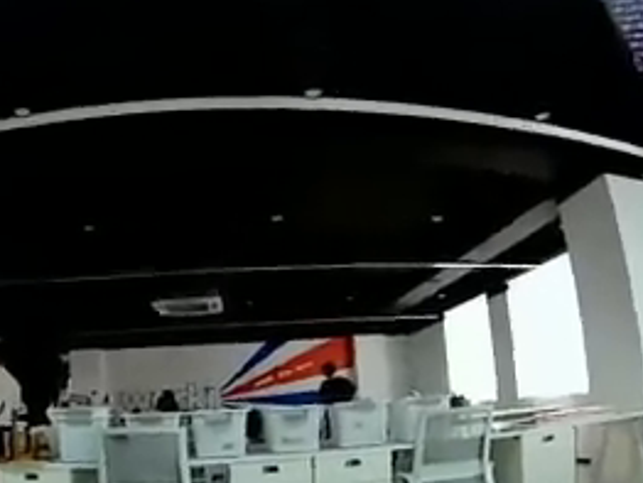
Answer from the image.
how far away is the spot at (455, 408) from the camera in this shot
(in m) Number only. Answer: 2.52
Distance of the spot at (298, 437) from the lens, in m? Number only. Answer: 2.37
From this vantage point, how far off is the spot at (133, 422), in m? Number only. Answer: 2.22
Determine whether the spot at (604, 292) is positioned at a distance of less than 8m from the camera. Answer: Yep
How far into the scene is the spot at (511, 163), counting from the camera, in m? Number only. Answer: 3.88
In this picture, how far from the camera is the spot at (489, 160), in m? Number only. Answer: 3.86
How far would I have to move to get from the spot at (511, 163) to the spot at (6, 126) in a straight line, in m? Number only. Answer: 3.51
